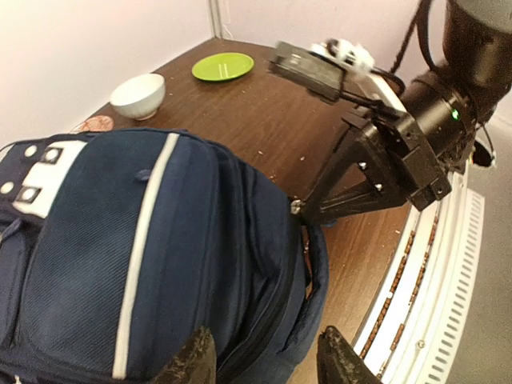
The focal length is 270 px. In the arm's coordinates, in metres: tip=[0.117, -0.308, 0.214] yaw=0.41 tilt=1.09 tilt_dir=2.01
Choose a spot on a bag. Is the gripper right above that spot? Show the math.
Bag: at (104, 240)
Going straight down, the gripper lands at: (272, 366)
Gap right in the image ≈ -0.116 m
Gap up in the image ≈ 0.064 m
Image right, in the arm's axes = (cos(yaw), sin(yaw)) = (cos(0.41), sin(0.41)) = (0.917, 0.399)
Image up, in the arm's axes = (-sin(yaw), cos(yaw)) = (-0.399, 0.917)
Move = gap right × image right + gap up × image up = -0.116 × (0.917, 0.399) + 0.064 × (-0.399, 0.917) = (-0.132, 0.012) m
New position = tip + move = (0.117, -0.308) + (-0.132, 0.012) = (-0.015, -0.296) m
Distance to move = √((-0.132)² + 0.012²) = 0.133 m
Lined up (within 0.02 m)? 0.133 ≥ 0.02, so no
